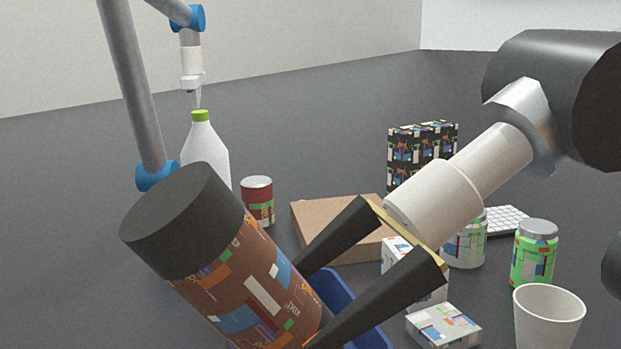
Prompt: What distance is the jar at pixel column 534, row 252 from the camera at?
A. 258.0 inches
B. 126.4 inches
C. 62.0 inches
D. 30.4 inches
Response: D.

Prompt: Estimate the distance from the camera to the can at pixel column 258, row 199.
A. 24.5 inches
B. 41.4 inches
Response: B.

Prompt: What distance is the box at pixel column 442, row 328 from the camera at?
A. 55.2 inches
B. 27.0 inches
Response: B.

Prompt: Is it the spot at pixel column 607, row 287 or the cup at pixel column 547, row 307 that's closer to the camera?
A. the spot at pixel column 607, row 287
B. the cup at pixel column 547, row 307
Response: A.

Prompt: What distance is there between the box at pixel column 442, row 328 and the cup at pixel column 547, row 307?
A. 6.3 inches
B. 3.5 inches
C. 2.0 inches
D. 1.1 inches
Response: A.

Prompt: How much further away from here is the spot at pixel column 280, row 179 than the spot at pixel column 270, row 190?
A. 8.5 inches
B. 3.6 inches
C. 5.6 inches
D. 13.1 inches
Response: D.

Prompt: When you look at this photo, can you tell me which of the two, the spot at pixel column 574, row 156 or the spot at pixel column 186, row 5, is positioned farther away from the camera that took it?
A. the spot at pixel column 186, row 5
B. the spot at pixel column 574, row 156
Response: A.

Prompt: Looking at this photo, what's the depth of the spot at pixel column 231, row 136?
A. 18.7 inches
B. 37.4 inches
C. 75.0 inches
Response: C.

